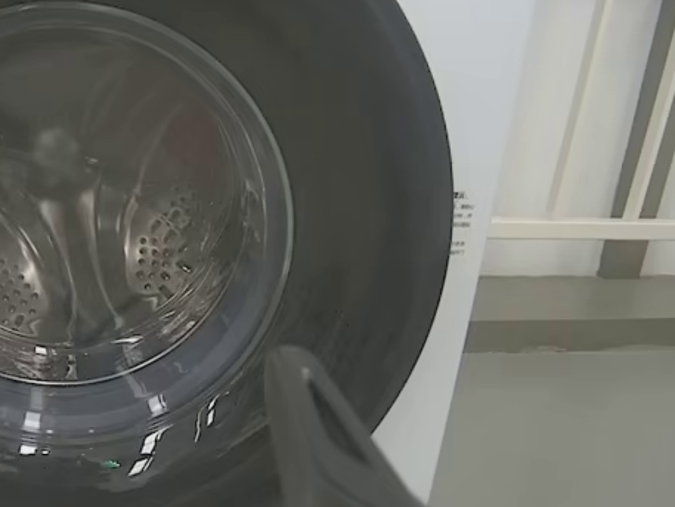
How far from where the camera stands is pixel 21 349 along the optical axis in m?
0.48

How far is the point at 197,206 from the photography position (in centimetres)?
48.2

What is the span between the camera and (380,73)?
0.43 metres

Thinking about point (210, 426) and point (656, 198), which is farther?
point (656, 198)

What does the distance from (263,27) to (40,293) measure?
0.23 metres

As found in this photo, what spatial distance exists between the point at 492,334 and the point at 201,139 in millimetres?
1147

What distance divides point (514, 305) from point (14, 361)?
1260 mm

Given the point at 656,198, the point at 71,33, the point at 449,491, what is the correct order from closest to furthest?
the point at 71,33, the point at 449,491, the point at 656,198

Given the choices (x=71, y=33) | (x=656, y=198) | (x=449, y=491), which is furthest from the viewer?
(x=656, y=198)

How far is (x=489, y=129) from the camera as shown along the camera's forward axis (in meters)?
0.52

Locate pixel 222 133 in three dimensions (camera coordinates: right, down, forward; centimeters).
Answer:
(-7.1, -7.6, 46.0)

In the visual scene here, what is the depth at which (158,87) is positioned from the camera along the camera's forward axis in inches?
17.20

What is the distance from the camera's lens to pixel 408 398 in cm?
57.0

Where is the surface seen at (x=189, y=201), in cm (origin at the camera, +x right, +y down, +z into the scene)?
(-9.6, -3.4, 47.9)

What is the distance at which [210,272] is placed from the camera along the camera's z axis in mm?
504

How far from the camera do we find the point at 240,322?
0.53 metres

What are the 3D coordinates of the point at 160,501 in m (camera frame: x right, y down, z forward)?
(-0.117, 0.170, 0.479)

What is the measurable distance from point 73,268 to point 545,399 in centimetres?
104.3

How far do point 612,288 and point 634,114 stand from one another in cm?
38.0

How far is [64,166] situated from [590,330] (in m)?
1.36

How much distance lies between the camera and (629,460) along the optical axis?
1.22 m

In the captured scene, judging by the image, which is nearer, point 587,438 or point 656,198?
point 587,438
